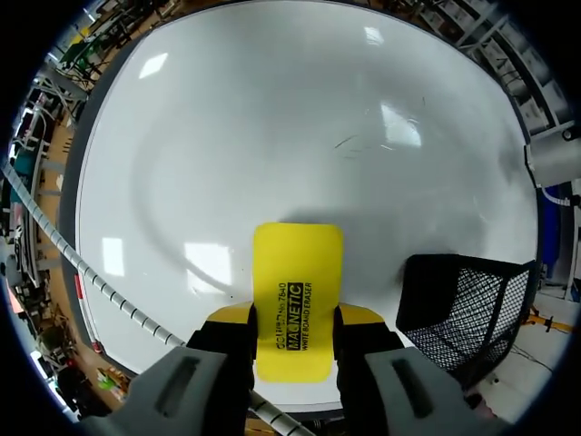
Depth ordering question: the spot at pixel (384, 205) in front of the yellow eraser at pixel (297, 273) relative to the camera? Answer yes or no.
no

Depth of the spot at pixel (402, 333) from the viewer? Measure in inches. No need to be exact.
about 5in

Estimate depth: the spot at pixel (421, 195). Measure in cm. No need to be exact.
about 14cm

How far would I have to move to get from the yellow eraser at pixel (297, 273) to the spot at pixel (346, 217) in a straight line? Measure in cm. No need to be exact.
about 7cm

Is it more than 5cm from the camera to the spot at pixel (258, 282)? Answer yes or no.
yes

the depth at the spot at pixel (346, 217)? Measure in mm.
about 140mm

